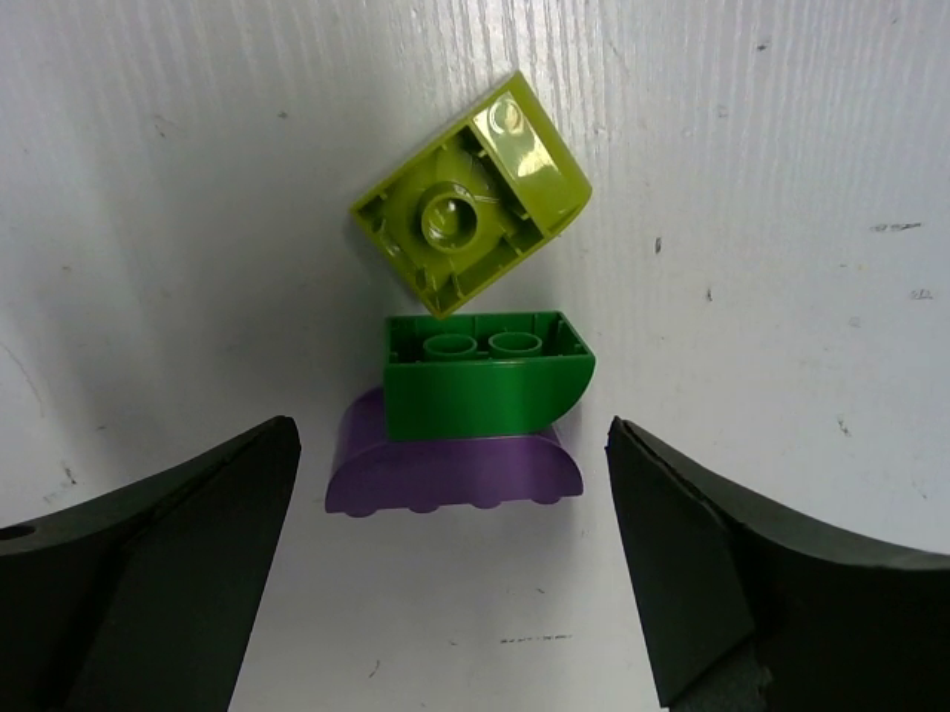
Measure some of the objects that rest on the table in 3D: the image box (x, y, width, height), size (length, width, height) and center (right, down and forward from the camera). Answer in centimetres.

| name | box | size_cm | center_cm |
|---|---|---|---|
| green toy block | [352, 73, 239, 244] | [4.4, 3.1, 2.3] | [0.0, -3.6, 13.1] |

